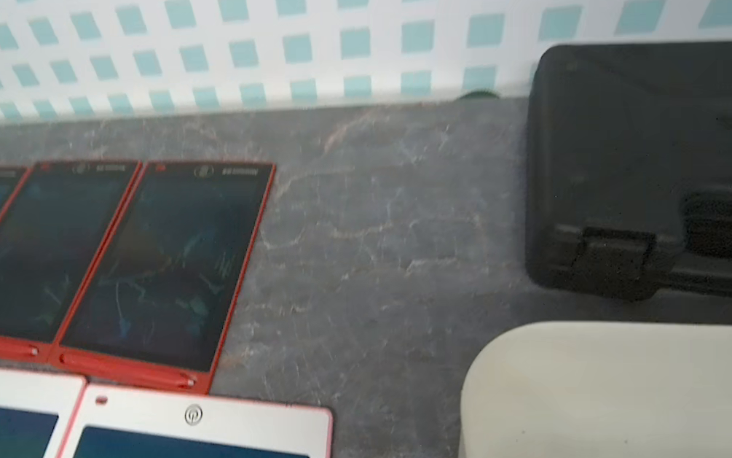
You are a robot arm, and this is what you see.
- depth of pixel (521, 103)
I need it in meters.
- The depth is 0.505 m.
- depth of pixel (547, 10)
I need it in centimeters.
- It's roughly 50.2 cm from the lens.
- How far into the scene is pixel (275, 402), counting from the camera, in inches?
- That's 13.1 in.
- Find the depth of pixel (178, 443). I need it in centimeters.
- Pixel (178, 443) sits about 31.0 cm away.
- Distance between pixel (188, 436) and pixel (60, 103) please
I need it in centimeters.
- About 49.1 cm, straight-line.
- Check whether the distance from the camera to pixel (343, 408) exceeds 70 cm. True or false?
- False
